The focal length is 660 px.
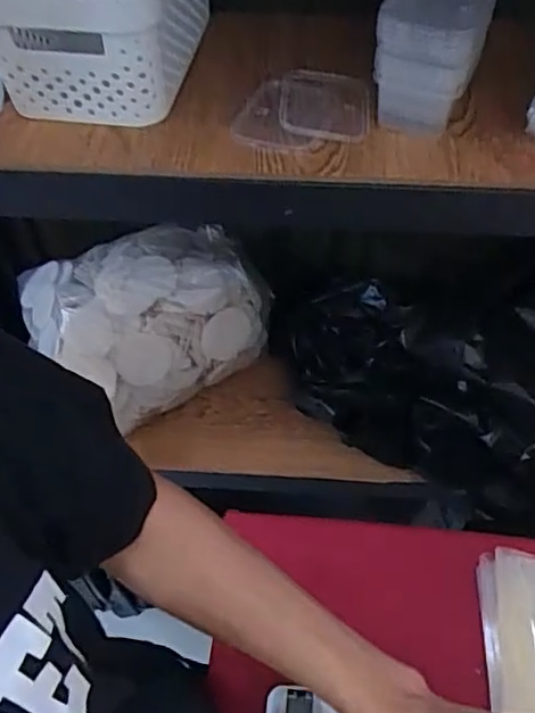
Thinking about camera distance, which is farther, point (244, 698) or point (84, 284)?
point (84, 284)

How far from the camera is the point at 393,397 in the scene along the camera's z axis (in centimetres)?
91.0

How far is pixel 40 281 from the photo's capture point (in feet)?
3.096

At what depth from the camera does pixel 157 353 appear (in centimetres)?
89.7

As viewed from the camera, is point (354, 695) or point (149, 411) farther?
point (149, 411)

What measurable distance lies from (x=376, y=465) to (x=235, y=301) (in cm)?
30.9

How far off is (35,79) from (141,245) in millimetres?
349

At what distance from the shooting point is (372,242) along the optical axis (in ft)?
3.024

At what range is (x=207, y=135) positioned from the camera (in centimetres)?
60.0

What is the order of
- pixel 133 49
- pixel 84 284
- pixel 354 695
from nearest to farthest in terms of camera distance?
1. pixel 354 695
2. pixel 133 49
3. pixel 84 284

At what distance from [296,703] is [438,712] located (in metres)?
0.190

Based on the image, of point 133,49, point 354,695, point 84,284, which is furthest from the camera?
point 84,284

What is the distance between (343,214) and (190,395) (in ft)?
1.613

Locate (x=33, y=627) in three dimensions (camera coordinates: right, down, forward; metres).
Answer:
(-0.107, 0.125, 0.309)

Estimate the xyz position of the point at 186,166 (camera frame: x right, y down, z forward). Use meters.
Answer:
(-0.070, -0.164, 0.575)

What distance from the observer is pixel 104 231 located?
0.981m

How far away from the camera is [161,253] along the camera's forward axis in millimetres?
920

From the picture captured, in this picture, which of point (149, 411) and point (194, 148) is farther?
point (149, 411)

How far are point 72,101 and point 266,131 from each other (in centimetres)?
17.9

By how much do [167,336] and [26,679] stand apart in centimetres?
61.7

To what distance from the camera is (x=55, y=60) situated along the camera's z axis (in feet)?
1.867

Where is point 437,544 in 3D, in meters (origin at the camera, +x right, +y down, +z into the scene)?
(0.169, 0.186, 0.649)

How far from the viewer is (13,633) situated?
0.295 meters
